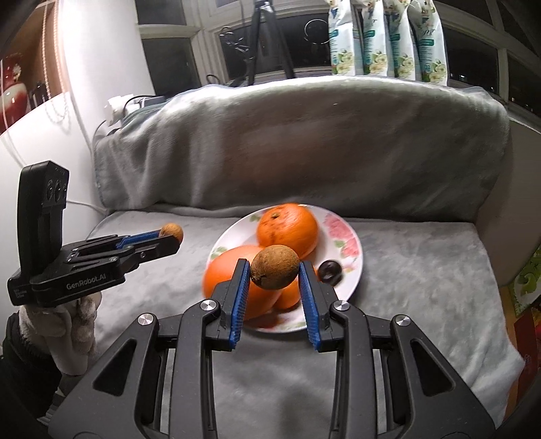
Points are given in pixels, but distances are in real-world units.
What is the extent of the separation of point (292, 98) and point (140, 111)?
0.279 m

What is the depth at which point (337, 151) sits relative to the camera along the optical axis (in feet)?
0.788

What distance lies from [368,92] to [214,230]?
295 millimetres

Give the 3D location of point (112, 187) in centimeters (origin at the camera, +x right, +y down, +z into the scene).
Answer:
(-39.4, -6.4, 40.3)

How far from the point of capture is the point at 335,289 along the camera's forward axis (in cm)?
19.2

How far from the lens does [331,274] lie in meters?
0.194

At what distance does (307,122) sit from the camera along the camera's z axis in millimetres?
227

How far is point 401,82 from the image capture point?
172 millimetres

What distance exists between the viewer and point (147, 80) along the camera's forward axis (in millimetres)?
515

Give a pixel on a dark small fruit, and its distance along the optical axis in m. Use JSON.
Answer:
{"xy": [330, 271], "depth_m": 0.195}

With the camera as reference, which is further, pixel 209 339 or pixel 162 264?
pixel 162 264

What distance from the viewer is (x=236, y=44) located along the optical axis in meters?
0.249

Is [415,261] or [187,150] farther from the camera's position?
[187,150]

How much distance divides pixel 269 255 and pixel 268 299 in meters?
0.060

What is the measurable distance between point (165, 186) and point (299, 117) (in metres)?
0.279

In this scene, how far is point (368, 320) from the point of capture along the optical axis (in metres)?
0.067

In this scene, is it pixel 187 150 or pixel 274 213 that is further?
pixel 187 150

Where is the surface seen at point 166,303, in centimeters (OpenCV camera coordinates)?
(-13.9, 11.9, 23.1)
